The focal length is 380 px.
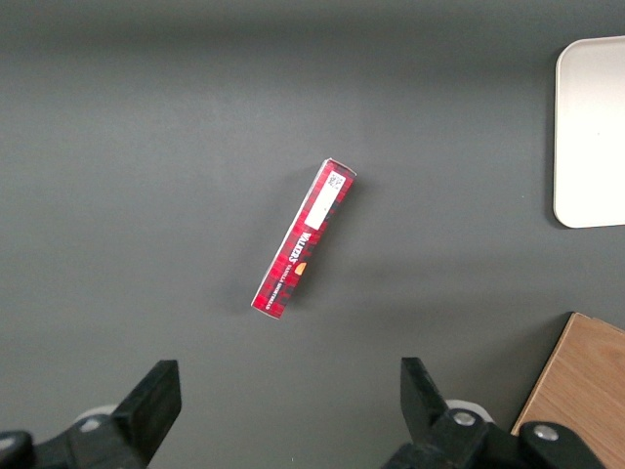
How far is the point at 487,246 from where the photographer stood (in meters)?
0.563

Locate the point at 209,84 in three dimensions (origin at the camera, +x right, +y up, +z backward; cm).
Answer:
(-14.6, 21.5, -52.2)

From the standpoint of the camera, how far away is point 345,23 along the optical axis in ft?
1.679

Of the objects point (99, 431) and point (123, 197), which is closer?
point (99, 431)

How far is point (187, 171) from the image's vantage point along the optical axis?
1.771ft

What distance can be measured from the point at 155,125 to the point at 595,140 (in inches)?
24.68

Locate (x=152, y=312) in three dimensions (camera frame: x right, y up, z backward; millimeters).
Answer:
(-246, -110, -572)

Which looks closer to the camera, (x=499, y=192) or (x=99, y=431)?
(x=99, y=431)

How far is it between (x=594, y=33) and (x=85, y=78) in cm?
70.3

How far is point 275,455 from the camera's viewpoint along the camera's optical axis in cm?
61.8

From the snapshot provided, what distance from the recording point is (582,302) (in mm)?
580

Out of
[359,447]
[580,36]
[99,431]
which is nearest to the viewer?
[99,431]

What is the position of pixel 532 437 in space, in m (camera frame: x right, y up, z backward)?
(0.053, -0.048, -0.091)

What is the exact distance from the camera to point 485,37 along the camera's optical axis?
516 millimetres

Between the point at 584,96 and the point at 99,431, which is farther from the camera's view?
the point at 584,96

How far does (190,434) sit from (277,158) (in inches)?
18.13

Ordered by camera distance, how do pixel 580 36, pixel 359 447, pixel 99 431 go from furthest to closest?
pixel 359 447
pixel 580 36
pixel 99 431

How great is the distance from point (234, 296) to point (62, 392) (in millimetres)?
318

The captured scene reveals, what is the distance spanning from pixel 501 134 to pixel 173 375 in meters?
0.549

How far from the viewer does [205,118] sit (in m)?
0.529

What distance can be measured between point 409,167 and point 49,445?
1.686ft

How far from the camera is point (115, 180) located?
0.541 m

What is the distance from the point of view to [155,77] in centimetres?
52.0
